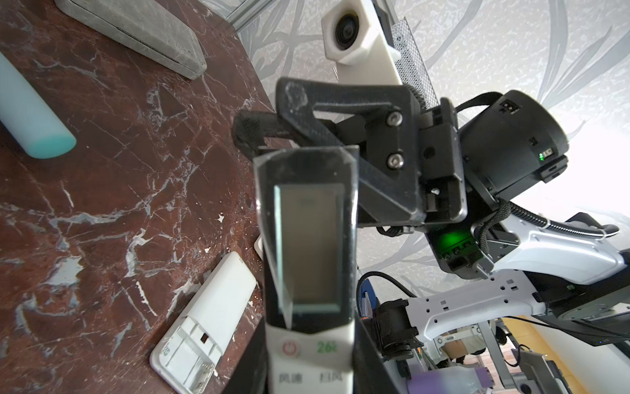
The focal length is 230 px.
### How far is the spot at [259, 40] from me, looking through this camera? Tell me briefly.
The spot at [259, 40] lies at roughly 66.4 centimeters from the camera.

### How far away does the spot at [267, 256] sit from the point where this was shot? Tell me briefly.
In camera coordinates, the spot at [267, 256] has a depth of 6.7 centimeters.

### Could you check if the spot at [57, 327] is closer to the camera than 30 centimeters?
yep

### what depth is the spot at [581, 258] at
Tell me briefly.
The spot at [581, 258] is at a depth of 26.4 centimeters.

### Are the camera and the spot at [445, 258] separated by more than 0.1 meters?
yep

